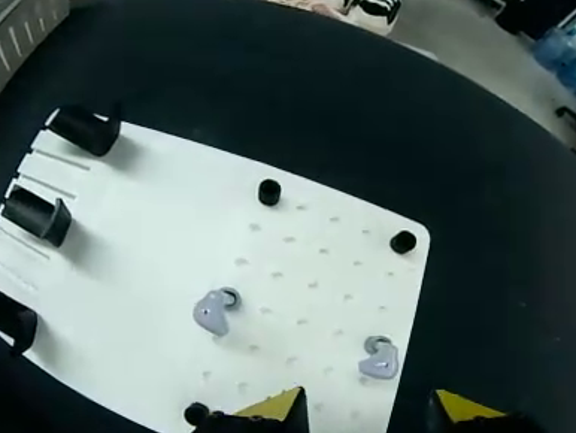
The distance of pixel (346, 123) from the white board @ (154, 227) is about 142mm.
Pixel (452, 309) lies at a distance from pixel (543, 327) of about 95mm.
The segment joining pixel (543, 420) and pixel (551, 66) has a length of 2819mm.
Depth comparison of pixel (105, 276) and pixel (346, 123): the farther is pixel (346, 123).
